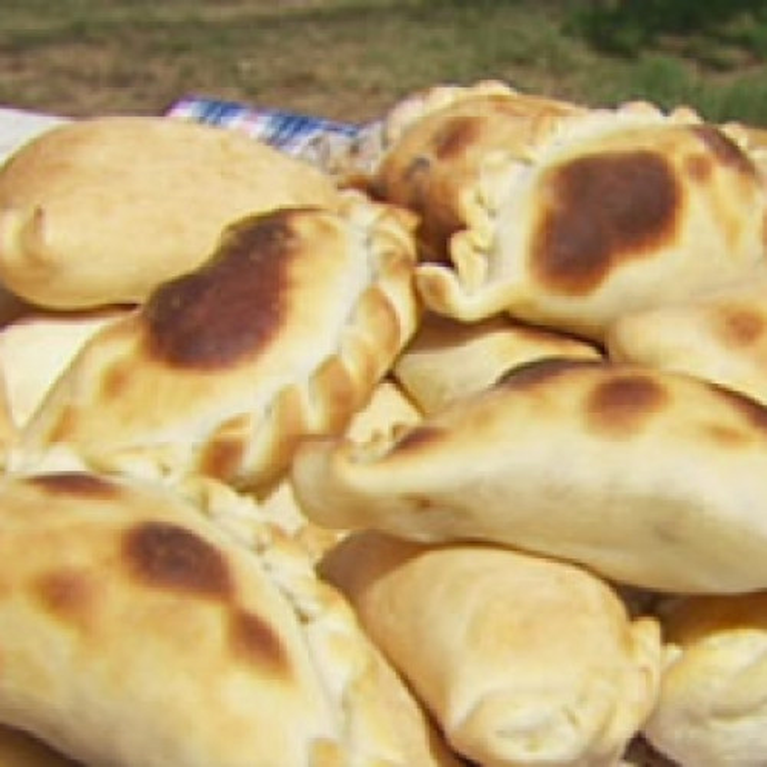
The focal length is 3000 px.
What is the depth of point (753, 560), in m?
0.707
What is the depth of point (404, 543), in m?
0.739
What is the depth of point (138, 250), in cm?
81.8
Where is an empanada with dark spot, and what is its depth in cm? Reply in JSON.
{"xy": [243, 350], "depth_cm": 77.3}
